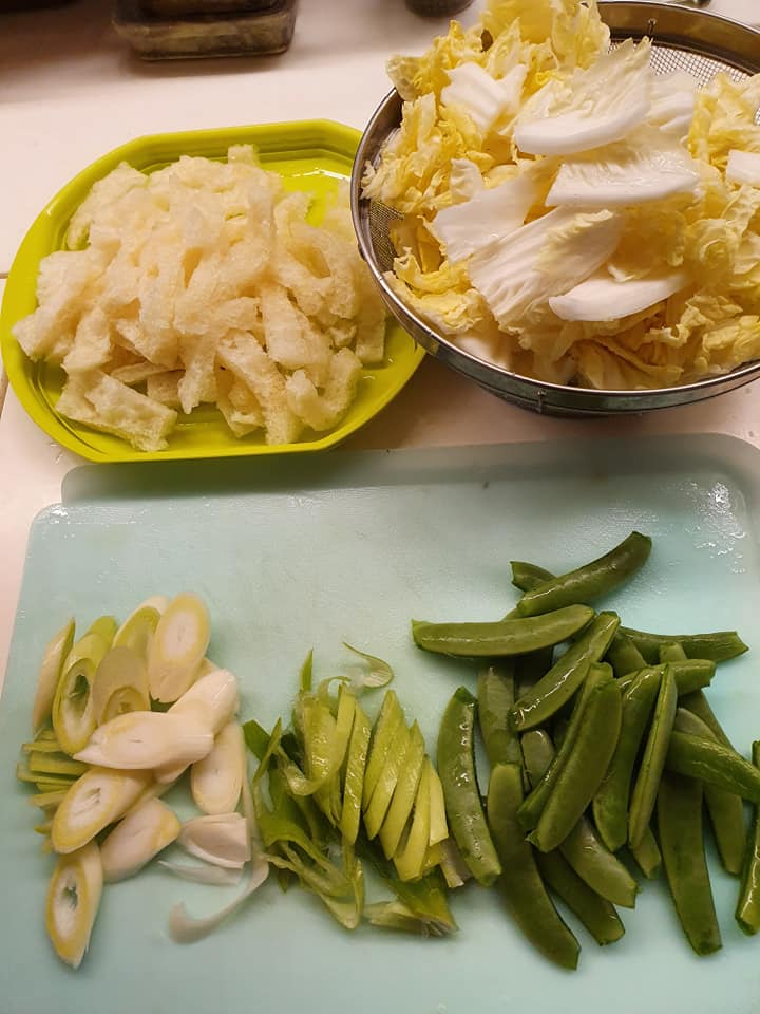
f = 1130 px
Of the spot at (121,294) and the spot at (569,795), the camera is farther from the spot at (121,294).
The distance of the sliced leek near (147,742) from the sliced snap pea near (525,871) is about 14.3 cm.
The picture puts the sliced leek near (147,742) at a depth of 41.1 cm.
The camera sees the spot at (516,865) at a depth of 39.3 cm.
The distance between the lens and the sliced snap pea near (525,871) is 39.3 cm.
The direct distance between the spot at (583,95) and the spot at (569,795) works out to 24.7 cm.
